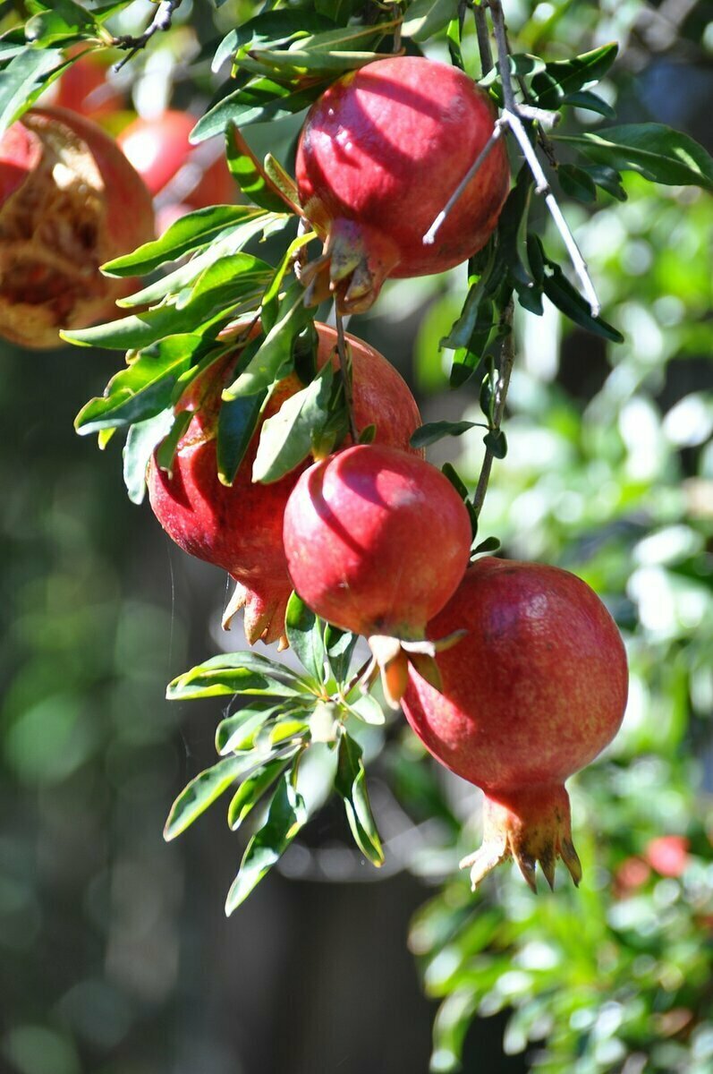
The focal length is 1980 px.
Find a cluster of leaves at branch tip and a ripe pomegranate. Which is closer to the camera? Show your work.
Cluster of leaves at branch tip: at (283, 742), depth ≈ 74.1 cm
Ripe pomegranate: at (522, 703), depth ≈ 65.6 cm
Compare the depths: 65.6 < 74.1
Answer: ripe pomegranate
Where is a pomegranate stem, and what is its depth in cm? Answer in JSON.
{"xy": [498, 404], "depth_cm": 71.0}
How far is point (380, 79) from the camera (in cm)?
63.7
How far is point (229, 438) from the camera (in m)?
0.644
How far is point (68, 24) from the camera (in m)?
0.769
